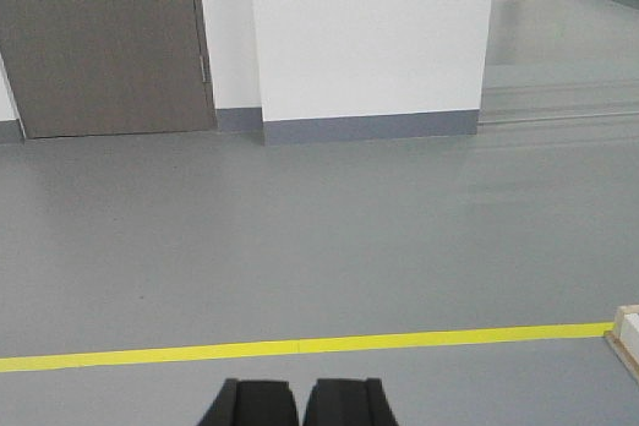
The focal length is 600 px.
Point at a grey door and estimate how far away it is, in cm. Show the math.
Location: (98, 66)
Edges: (7, 69), (208, 61)
Size in pixels = √((208 − 7)² + (69 − 61)²) = 201 px
Physical size ≈ 92.5 cm
Distance from the camera = focal length × physical size ÷ size in pixels = 600 × 92.5 ÷ 201 = 276.1 cm
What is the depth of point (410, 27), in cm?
249.4
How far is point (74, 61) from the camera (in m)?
2.79
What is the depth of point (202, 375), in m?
1.46
